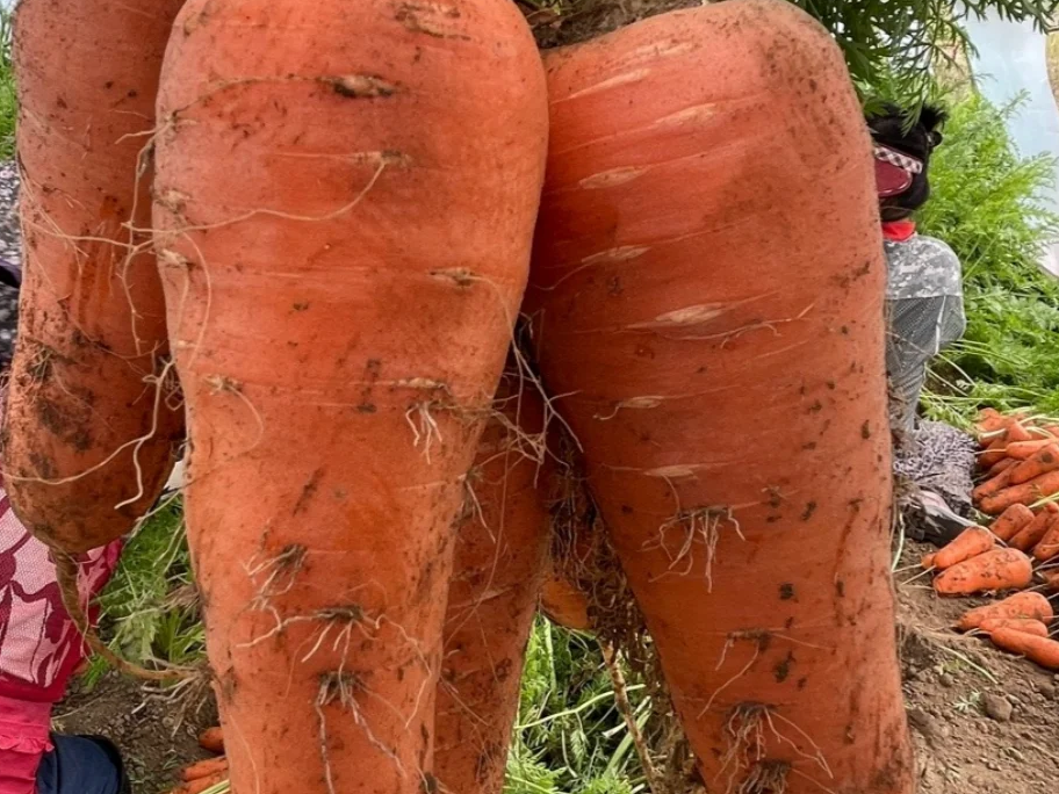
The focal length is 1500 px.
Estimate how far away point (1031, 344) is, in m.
3.358
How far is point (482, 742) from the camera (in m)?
1.212
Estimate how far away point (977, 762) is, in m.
2.046
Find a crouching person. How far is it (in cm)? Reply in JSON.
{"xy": [917, 325], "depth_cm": 283.1}
